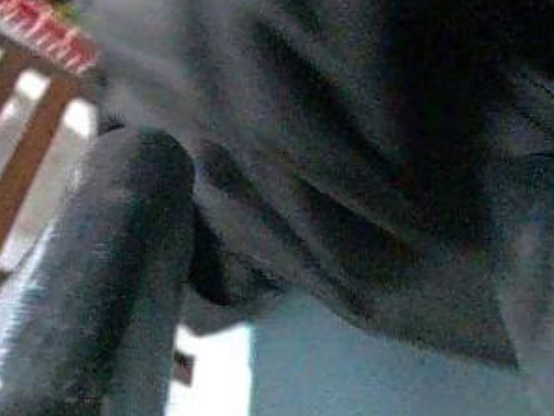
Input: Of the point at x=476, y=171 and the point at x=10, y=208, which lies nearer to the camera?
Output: The point at x=476, y=171
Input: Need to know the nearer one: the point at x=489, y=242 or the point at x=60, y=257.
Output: The point at x=60, y=257
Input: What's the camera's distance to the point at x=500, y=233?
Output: 3.5 inches
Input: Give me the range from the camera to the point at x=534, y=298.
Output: 3.2 inches
